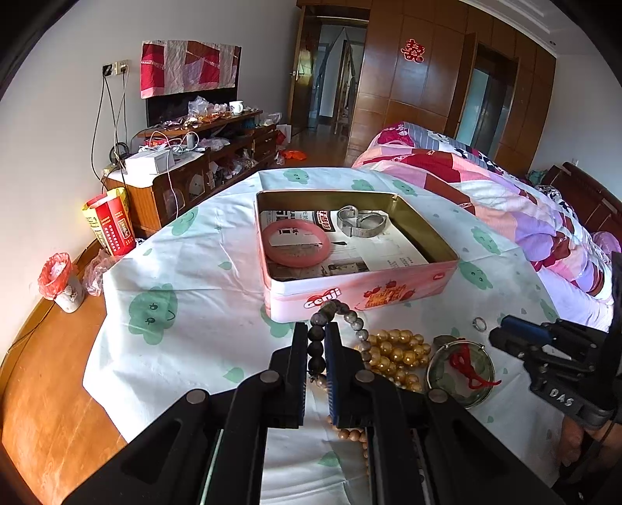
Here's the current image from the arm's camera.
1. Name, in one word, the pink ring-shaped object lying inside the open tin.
Bangle
2. Is the spot at pixel (449, 85) nearer to the camera than the pink biscuit tin at (362, 288), or the other way round? Tell me briefly.
The pink biscuit tin at (362, 288) is nearer the lens.
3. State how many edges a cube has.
Twelve edges
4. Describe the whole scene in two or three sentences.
A robot gripper reaches over a cloth-covered table in a bedroom, where a pink tin, beads and other jewellery are laid out. Behind the table is a bed with colourful patchwork-style bedding, and a wooden cabinet with a partly covered television stands by the left wall. Wood panelling and open doorways are at the back of the room.
5. What depth does the camera see the spot at pixel (469, 373) at? Tell me briefly.
That's 15.3 cm.
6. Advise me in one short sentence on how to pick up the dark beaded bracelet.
Grip a few beads gently and lift slowly so the string isn't strained.
